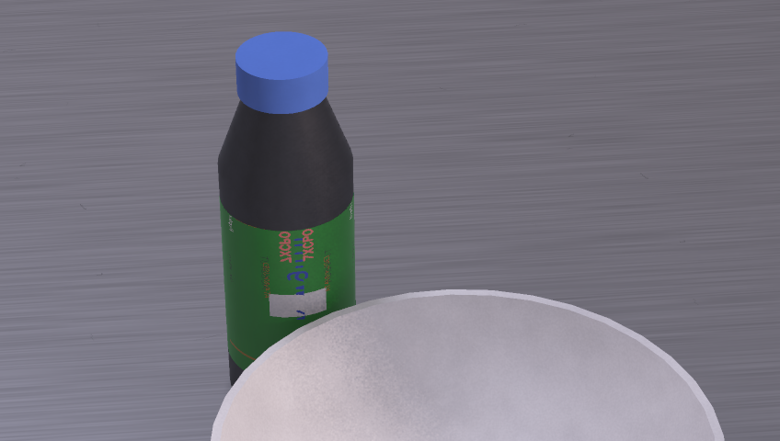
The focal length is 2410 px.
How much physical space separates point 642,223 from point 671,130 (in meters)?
0.067

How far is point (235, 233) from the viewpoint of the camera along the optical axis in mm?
804

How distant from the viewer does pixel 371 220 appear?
93.6 centimetres

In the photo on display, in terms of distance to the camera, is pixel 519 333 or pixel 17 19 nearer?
pixel 519 333

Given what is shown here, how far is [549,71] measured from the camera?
40.34 inches

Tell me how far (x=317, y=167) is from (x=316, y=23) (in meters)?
0.279

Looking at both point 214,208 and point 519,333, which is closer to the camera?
point 519,333

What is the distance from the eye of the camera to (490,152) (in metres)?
0.975

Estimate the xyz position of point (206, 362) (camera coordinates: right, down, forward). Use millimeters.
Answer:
(-66, 51, 865)

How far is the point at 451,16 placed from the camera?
1.062 m

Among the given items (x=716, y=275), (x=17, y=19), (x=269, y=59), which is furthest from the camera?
(x=17, y=19)

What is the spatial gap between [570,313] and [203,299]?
0.502 ft

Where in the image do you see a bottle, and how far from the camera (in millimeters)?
(283,197), 787 millimeters

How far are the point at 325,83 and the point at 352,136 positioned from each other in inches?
7.99

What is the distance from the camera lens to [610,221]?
0.935 metres

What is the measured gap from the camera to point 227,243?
2.664 ft

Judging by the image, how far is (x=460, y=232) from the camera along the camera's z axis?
929mm

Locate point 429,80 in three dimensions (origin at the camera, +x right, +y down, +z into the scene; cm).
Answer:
(1.7, -5.9, 101.9)
